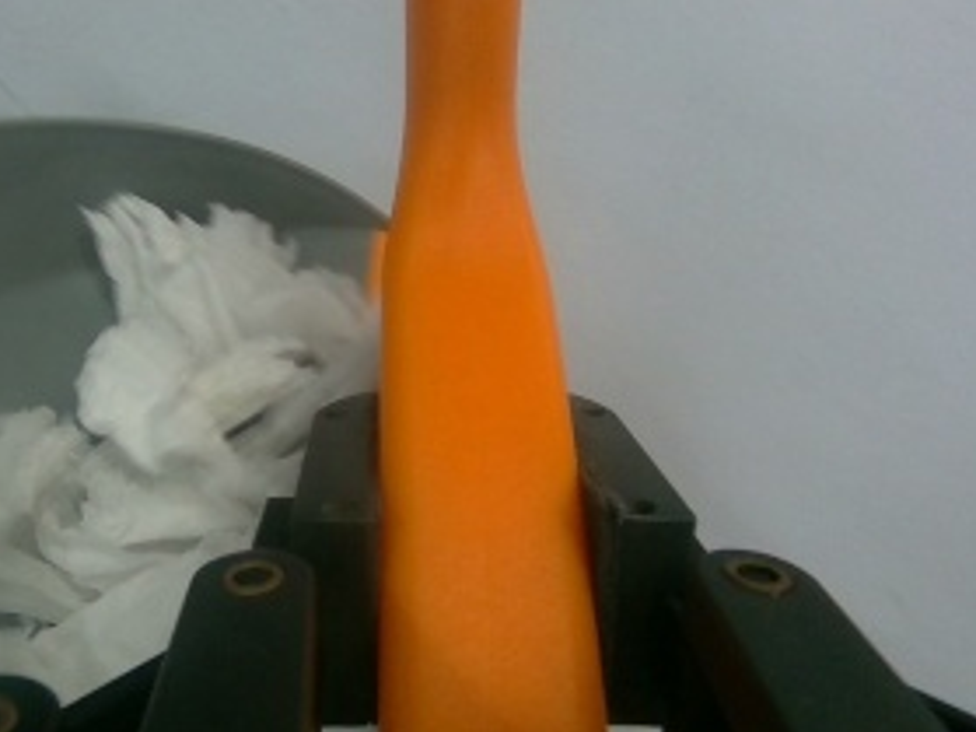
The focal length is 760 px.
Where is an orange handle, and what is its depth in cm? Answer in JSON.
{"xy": [491, 677], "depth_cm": 7.4}
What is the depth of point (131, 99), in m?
0.21
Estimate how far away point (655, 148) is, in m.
0.21
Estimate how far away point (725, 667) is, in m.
0.06
